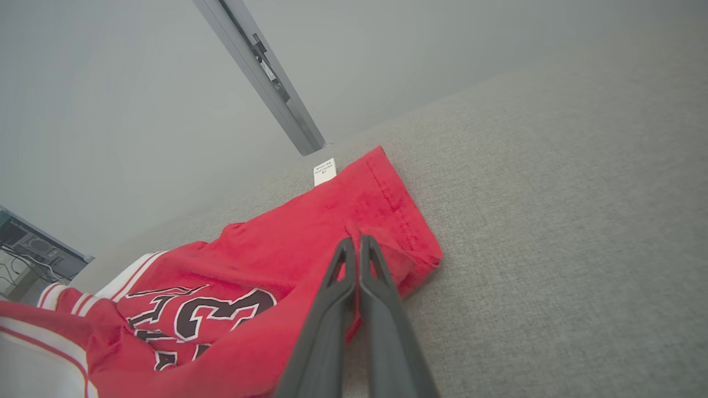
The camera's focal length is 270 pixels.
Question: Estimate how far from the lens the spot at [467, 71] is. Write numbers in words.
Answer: five hundred forty-five millimetres

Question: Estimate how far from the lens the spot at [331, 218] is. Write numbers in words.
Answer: two hundred twenty-nine millimetres

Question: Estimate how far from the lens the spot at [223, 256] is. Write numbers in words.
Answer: two hundred fifty-six millimetres

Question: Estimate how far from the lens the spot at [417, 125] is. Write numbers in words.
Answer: three hundred six millimetres

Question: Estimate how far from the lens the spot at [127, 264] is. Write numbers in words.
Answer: four hundred four millimetres

